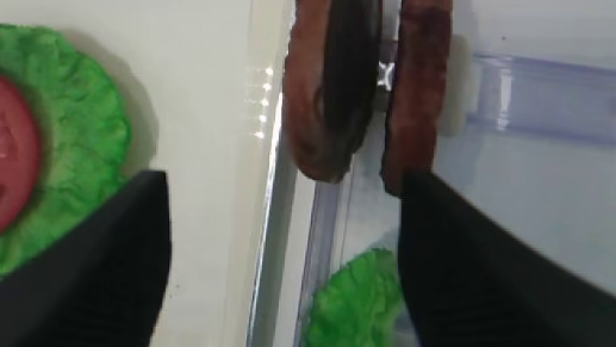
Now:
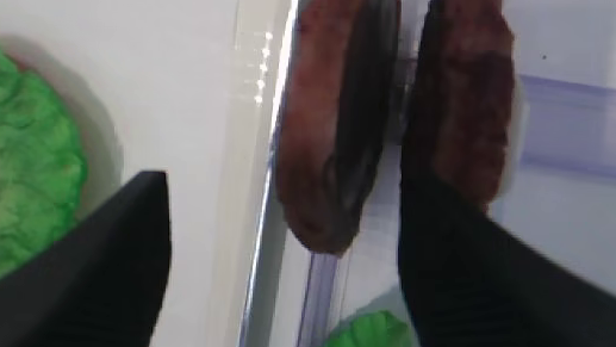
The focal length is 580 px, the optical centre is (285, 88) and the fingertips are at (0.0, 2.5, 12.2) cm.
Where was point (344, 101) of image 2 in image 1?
[328, 49]
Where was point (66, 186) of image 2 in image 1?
[114, 146]
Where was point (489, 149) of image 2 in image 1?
[433, 77]
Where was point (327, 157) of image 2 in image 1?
[316, 89]
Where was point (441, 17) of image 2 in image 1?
out of view
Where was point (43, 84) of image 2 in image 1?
[96, 64]
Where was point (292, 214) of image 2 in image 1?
[292, 137]
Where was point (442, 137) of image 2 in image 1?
[401, 72]
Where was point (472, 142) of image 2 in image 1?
[421, 72]
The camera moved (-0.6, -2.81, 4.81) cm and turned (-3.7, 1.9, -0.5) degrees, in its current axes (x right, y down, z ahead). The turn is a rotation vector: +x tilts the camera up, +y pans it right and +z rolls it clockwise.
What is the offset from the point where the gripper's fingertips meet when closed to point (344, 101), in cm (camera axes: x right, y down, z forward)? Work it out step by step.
In image 1: (328, 49)
Lens distortion: small
Corrected for the turn = (328, 49) rotated by (3.7, -1.9, 0.5) degrees = (309, 12)
Disparity in y = 12 - 101 = -89 px
Pixels from centre = 12 - 88 = -76 px
Depth = (focal length * move down - pixels from centre * move ahead) / disparity = (580 * (-2.81) - (-76) * 4.81) / (-89) = (-1629.8 - (-365.56)) / (-89) = -1264.24 / (-89) = 14.2 cm
Right of the camera = (x - centre x) * depth / focal length = (344 - 285) * 14.2 / 580 = 1.4 cm
Down from the camera = (y - centre y) * depth / focal length = (101 - 88) * 14.2 / 580 = 0.3 cm
Offset = (right, down, depth) - fingertips = (1.4, 0.3, 14.2) - (0.0, 2.5, 12.2) = (1.4, -2.2, 2.0) cm
Between the fingers? no
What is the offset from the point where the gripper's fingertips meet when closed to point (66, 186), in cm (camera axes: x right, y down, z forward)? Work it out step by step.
In image 1: (114, 146)
Lens distortion: small
Corrected for the turn = (114, 146) rotated by (3.7, -1.9, 0.5) degrees = (93, 107)
Disparity in y = 107 - 186 = -79 px
Pixels from centre = 107 - 88 = 19 px
Depth = (focal length * move down - pixels from centre * move ahead) / disparity = (580 * (-2.81) - 19 * 4.81) / (-79) = (-1629.8 - 91.39) / (-79) = -1721.19 / (-79) = 21.8 cm
Right of the camera = (x - centre x) * depth / focal length = (66 - 285) * 21.8 / 580 = -8.2 cm
Down from the camera = (y - centre y) * depth / focal length = (186 - 88) * 21.8 / 580 = 3.7 cm
Offset = (right, down, depth) - fingertips = (-8.2, 3.7, 21.8) - (0.0, 2.5, 12.2) = (-8.2, 1.2, 9.6) cm
Between the fingers? no
